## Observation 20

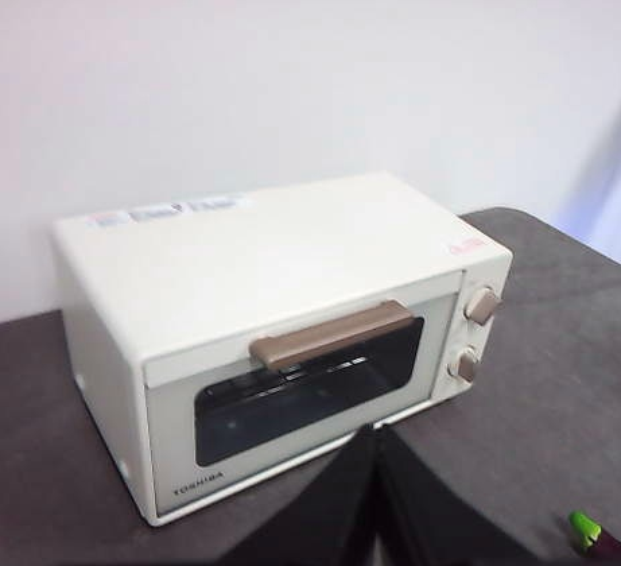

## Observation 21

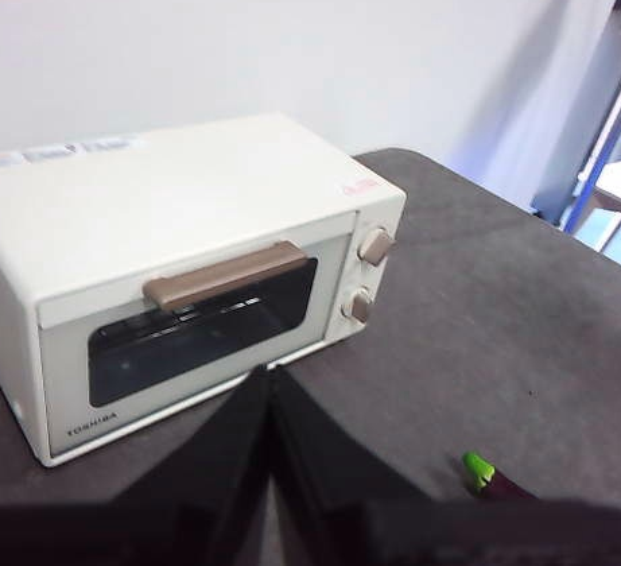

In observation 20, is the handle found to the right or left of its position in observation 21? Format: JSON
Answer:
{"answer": "right"}
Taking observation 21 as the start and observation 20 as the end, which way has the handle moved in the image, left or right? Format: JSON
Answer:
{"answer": "right"}
